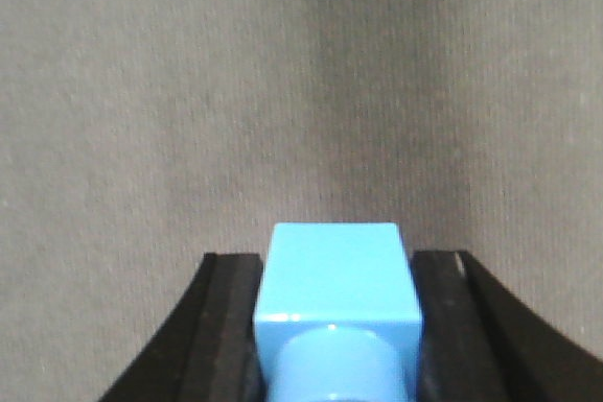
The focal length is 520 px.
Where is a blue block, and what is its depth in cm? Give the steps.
Pixel: (338, 320)
Edge pixels: (254, 321), (421, 321)
Span in pixels = 421 - 254 = 167 px
True span ≈ 2.7 cm
Distance = focal length * true span / span in pixels = 520 * 2.7 / 167 = 8.4 cm
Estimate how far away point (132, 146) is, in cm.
22.8
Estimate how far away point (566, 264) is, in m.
0.220
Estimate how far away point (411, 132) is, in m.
0.221
